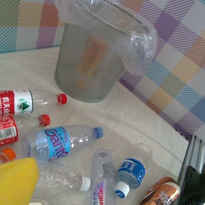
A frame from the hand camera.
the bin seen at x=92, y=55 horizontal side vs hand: Left
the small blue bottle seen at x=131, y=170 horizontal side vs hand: Right
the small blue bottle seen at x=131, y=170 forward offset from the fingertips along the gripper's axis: 8.7 in
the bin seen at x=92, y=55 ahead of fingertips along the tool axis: 16.0 in
